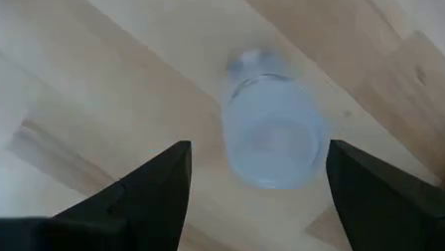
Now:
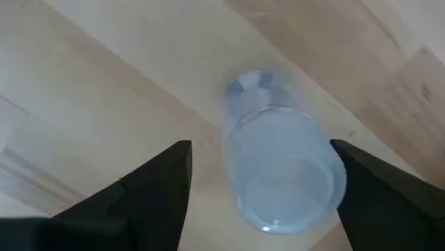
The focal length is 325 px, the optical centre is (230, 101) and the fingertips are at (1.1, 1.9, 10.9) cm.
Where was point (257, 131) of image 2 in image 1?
[251, 99]
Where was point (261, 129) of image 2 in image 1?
[255, 97]
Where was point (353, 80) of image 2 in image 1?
[349, 61]
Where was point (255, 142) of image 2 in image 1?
[248, 107]
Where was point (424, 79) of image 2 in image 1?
[419, 62]
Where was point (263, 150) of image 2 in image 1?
[254, 113]
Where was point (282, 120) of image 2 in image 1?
[275, 88]
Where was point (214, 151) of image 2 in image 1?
[215, 127]
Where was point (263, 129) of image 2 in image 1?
[257, 97]
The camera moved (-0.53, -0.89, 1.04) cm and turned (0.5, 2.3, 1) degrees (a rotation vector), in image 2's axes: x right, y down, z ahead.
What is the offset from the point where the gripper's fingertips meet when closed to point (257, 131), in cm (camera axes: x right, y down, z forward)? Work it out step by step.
Same point in image 1: (251, 99)
Lens distortion: small
Without the rotation = (251, 99) rotated by (-0.5, -2.3, -1) degrees = (238, 102)
Disparity in y = 102 - 131 = -29 px
Pixels from centre = 102 - 101 = 1 px
Depth = (focal length * move down - pixels from centre * move ahead) / disparity = (325 * (-0.89) - 1 * 1.04) / (-29) = (-289.25 - 1.04) / (-29) = -290.29 / (-29) = 10.0 cm
Right of the camera = (x - centre x) * depth / focal length = (257 - 230) * 10.0 / 325 = 0.8 cm
Down from the camera = (y - centre y) * depth / focal length = (131 - 101) * 10.0 / 325 = 0.9 cm
Offset = (right, down, depth) - fingertips = (0.8, 0.9, 10.0) - (1.1, 1.9, 10.9) = (-0.3, -1.0, -0.9) cm
Between the fingers? maybe
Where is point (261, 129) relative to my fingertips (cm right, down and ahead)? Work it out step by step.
Same point in image 1: (255, 97)
Lens distortion: small
Without the rotation = (255, 97) rotated by (-0.5, -2.3, -1) degrees = (242, 100)
Disparity in y = 100 - 129 = -29 px
Pixels from centre = 100 - 101 = -1 px
Depth = (focal length * move down - pixels from centre * move ahead) / disparity = (325 * (-0.89) - (-1) * 1.04) / (-29) = (-289.25 - (-1.04)) / (-29) = -288.21 / (-29) = 9.9 cm
Right of the camera = (x - centre x) * depth / focal length = (261 - 230) * 9.9 / 325 = 0.9 cm
Down from the camera = (y - centre y) * depth / focal length = (129 - 101) * 9.9 / 325 = 0.9 cm
Offset = (right, down, depth) - fingertips = (0.9, 0.9, 9.9) - (1.1, 1.9, 10.9) = (-0.2, -1.0, -1.0) cm
Between the fingers? maybe
